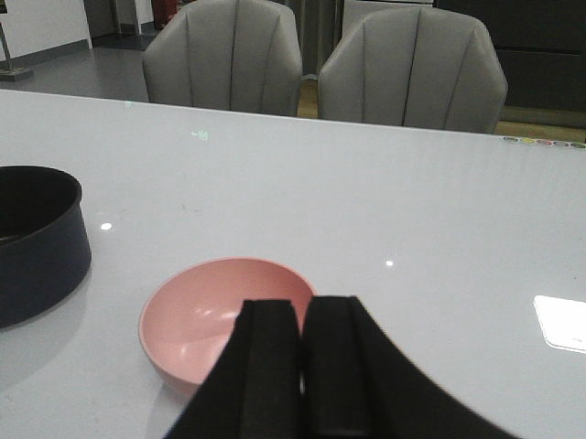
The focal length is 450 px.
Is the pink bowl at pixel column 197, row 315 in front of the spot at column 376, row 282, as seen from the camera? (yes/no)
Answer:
Yes
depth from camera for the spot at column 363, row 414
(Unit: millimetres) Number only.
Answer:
77
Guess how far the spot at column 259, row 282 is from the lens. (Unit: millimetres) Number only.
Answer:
401
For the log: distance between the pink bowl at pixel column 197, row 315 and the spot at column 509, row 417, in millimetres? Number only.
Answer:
250
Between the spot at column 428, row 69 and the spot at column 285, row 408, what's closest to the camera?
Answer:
spot at column 285, row 408
